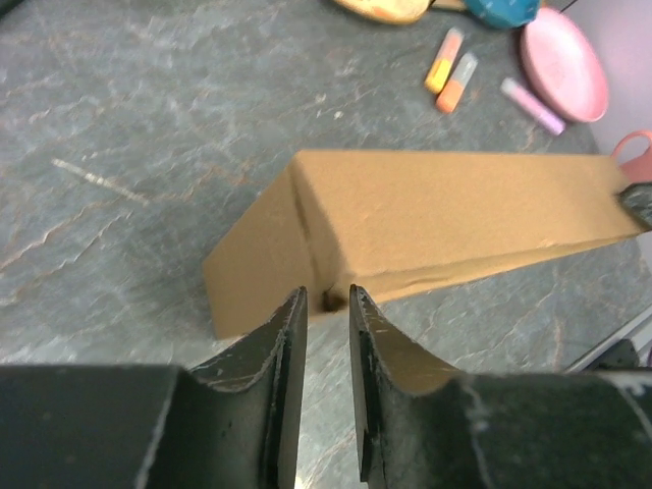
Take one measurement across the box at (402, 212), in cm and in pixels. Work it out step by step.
Physical size ≈ 29.4 cm
Edges: (208, 257), (614, 164)
Apparent size = √((614 − 208)² + (257 − 164)²) = 417 px
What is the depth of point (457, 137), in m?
0.49
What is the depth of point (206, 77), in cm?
34.9
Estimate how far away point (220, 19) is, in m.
0.37
